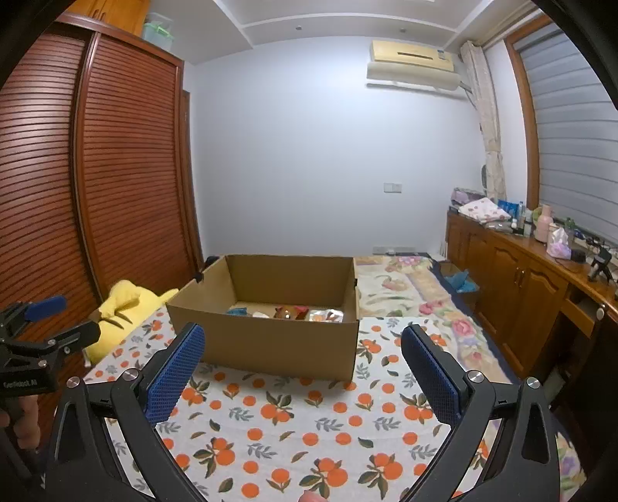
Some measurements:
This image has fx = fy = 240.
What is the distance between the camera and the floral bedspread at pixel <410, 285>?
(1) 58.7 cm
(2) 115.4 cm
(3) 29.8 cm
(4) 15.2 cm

(2) 115.4 cm

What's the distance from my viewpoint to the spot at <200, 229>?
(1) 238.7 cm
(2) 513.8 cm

(1) 238.7 cm

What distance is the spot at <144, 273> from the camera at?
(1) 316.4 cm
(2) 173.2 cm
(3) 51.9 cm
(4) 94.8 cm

(4) 94.8 cm

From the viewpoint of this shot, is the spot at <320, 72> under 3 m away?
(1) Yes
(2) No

(1) Yes

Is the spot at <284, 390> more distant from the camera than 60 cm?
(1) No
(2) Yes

(1) No

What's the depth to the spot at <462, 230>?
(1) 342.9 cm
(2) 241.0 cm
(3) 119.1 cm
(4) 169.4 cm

(4) 169.4 cm

